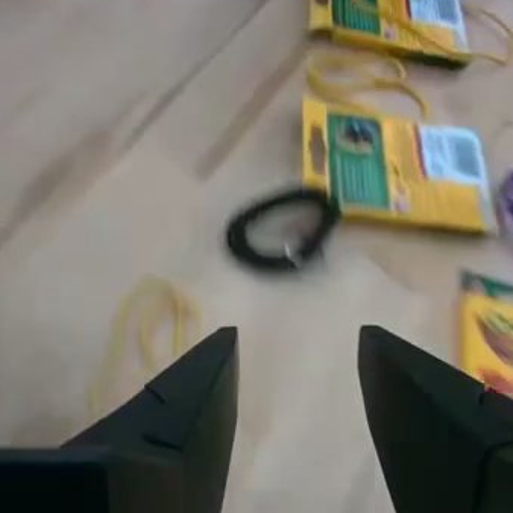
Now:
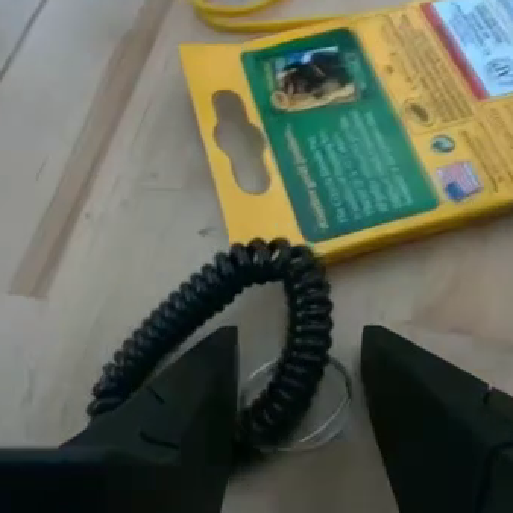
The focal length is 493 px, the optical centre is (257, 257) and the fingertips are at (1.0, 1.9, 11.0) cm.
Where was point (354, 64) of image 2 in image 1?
[376, 138]
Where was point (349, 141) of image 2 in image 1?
[363, 170]
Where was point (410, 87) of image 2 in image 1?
[396, 159]
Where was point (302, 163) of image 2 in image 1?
[340, 170]
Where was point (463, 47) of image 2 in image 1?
[425, 151]
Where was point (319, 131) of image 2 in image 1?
[351, 160]
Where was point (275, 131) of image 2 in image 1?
[332, 152]
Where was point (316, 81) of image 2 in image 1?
[357, 139]
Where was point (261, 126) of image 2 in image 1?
[327, 148]
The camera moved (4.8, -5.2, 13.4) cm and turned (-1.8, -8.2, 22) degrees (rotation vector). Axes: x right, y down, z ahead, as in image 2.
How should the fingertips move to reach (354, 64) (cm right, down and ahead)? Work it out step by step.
Same point in image 1: (376, 138)
Lens distortion: small
Corrected for the turn = (376, 138) rotated by (1.8, 8.2, -22) degrees = (393, 65)
Disparity in x = 393 − 354 = 39 px
Pixels from centre = 393 − 257 = 136 px
Depth = (focal length × move right − pixels from centre × move ahead) / disparity = (493 × 4.8 − 136 × 13.4) / 39 = (2366.4 − 1822.4) / 39 = 544 / 39 = 13.9 cm
Right of the camera = (x − centre x) × depth / focal length = (354 − 257) × 13.9 / 493 = 2.7 cm
Down from the camera = (y − centre y) × depth / focal length = (64 − 257) × 13.9 / 493 = -5.4 cm
From the fingertips = (right, down, depth) − fingertips = (2.7, -5.4, 13.9) − (1.0, 1.9, 11.0) = (1.7, -7.3, 2.9) cm
Is that point where the fingertips would close? no
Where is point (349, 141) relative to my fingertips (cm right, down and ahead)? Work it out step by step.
Same point in image 1: (363, 170)
Lens distortion: small
Corrected for the turn = (363, 170) rotated by (1.8, 8.2, -22) degrees = (393, 102)
Disparity in x = 393 − 349 = 44 px
Pixels from centre = 393 − 257 = 136 px
Depth = (focal length × move right − pixels from centre × move ahead) / disparity = (493 × 4.8 − 136 × 13.4) / 44 = (2366.4 − 1822.4) / 44 = 544 / 44 = 12.4 cm
Right of the camera = (x − centre x) × depth / focal length = (349 − 257) × 12.4 / 493 = 2.3 cm
Down from the camera = (y − centre y) × depth / focal length = (141 − 257) × 12.4 / 493 = -2.9 cm
From the fingertips = (right, down, depth) − fingertips = (2.3, -2.9, 12.4) − (1.0, 1.9, 11.0) = (1.3, -4.8, 1.4) cm
Is that point where the fingertips would close? no
